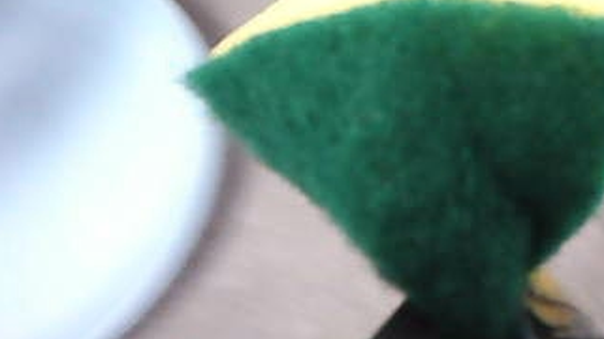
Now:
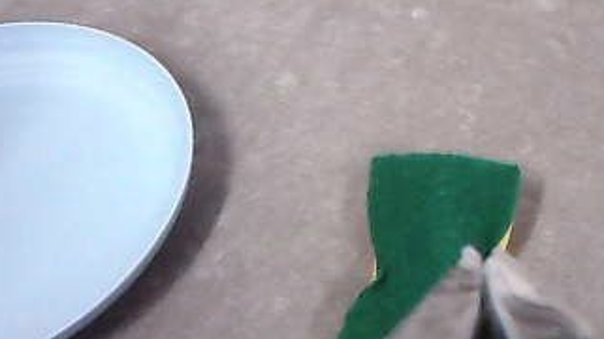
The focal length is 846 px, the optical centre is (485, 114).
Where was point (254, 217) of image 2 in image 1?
[285, 214]
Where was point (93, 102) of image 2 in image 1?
[98, 39]
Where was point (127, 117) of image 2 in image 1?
[138, 67]
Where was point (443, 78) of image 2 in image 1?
hidden
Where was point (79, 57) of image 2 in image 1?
out of view
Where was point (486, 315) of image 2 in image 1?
on the gripper
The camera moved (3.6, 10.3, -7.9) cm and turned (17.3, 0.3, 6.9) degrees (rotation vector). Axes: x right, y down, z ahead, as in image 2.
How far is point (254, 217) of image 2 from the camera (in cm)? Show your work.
Match in image 1: (285, 214)
Lens distortion: small
Corrected for the turn = (285, 214) rotated by (-17.3, -0.3, -6.9) degrees = (293, 518)
Parallax in y = 518 - 217 = 301 px
Pixels from centre = 518 - 114 = 404 px
Depth = (focal length * move down - pixels from centre * move ahead) / parallax = (846 * 10.3 - 404 * (-7.9)) / 301 = (8713.8 - (-3191.6)) / 301 = 11905.4 / 301 = 39.6 cm
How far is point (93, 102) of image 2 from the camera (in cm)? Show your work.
Match in image 1: (98, 39)
Lens distortion: small
Corrected for the turn = (98, 39) rotated by (-17.3, -0.3, -6.9) degrees = (91, 347)
Parallax in y = 347 - 102 = 245 px
Pixels from centre = 347 - 114 = 233 px
Depth = (focal length * move down - pixels from centre * move ahead) / parallax = (846 * 10.3 - 233 * (-7.9)) / 245 = (8713.8 - (-1840.7)) / 245 = 10554.5 / 245 = 43.1 cm
